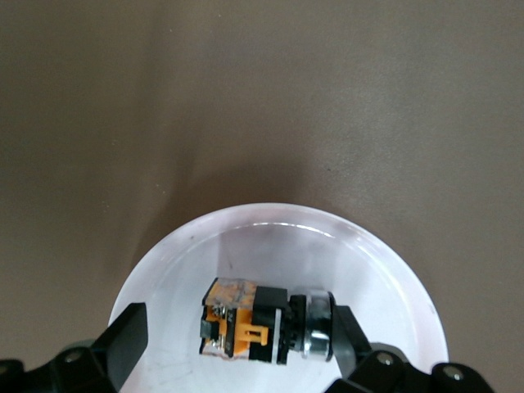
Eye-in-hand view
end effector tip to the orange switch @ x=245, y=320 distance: 0.014 m.
